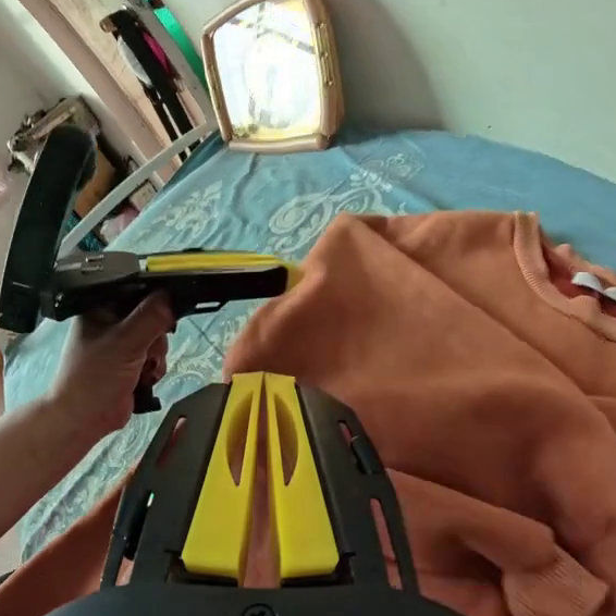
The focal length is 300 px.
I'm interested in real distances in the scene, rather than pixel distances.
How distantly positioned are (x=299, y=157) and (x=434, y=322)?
1.499ft

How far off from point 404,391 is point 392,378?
0.015 metres

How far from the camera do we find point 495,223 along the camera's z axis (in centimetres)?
28.1

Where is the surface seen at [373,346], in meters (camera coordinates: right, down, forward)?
(0.057, 0.031, 0.258)

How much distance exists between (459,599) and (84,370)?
272mm

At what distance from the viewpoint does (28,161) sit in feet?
4.087

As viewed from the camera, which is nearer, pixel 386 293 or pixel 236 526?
pixel 236 526

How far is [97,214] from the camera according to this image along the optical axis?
2.067 feet

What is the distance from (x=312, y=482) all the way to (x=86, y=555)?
0.296m

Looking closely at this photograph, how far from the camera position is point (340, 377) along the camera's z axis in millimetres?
248

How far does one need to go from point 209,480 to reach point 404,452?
166 millimetres

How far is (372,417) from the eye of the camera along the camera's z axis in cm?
21.8

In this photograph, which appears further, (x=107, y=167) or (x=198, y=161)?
(x=107, y=167)

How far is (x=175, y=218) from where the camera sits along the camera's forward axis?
1.995ft

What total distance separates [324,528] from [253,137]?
0.788 meters

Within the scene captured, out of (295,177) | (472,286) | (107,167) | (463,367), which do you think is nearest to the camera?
(463,367)

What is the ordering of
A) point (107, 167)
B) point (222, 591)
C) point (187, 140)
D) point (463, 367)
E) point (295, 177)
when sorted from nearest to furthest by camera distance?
point (222, 591) → point (463, 367) → point (295, 177) → point (187, 140) → point (107, 167)

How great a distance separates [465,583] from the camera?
0.118 metres

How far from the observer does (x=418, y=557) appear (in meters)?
0.134

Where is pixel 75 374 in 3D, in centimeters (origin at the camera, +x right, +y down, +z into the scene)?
(-14.3, 3.5, 14.9)

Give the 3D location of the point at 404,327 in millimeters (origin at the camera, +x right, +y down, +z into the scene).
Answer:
(84, 14, 261)

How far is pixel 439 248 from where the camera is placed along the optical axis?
0.290 m

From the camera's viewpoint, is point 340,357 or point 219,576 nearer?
point 219,576
